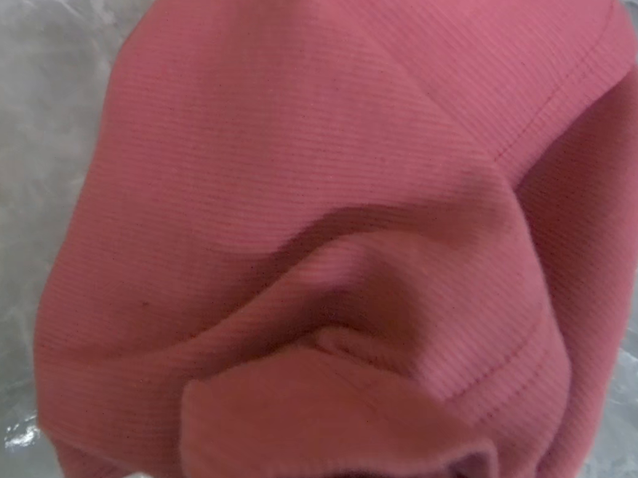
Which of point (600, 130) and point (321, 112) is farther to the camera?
point (600, 130)

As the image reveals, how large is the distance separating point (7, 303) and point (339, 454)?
0.124m

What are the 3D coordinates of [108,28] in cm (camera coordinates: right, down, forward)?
(-7.8, -7.3, 13.7)

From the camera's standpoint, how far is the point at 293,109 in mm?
93

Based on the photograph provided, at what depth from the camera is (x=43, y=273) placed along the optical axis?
13.2 cm

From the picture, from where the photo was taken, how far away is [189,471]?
6.2 centimetres

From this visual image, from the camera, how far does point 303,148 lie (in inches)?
3.69

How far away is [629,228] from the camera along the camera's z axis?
12.4 cm

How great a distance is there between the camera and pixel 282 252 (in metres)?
0.096

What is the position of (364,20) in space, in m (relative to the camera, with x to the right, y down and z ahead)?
(0.011, -0.050, 0.098)

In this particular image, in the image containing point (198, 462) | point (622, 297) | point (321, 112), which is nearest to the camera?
point (198, 462)

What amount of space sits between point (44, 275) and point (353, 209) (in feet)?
0.358

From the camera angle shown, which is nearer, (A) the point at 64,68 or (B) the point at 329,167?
(B) the point at 329,167

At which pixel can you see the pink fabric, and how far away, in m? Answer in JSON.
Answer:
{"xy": [341, 148], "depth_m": 0.094}

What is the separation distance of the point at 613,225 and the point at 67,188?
0.166 meters

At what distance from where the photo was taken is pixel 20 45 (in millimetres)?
128

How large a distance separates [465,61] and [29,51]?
0.468ft

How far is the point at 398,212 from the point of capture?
9.6 cm
